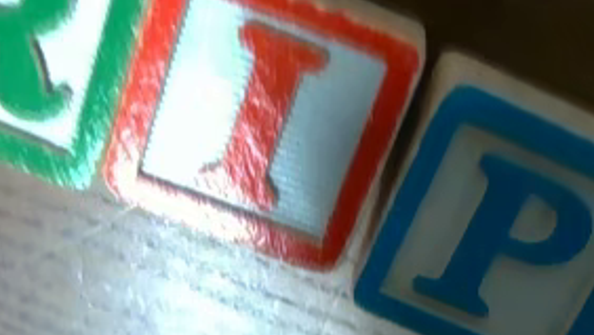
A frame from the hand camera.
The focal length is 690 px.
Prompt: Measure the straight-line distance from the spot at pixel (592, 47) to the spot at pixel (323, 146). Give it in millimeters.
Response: 48 mm.

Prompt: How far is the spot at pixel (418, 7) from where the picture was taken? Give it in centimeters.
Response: 10.0 cm.

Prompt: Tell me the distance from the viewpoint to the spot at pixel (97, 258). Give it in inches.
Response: 4.7 in.

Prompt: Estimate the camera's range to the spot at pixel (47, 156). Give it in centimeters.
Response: 8.3 cm.

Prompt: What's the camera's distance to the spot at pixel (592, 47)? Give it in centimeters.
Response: 9.7 cm.

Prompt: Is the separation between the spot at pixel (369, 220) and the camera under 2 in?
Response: Nope.

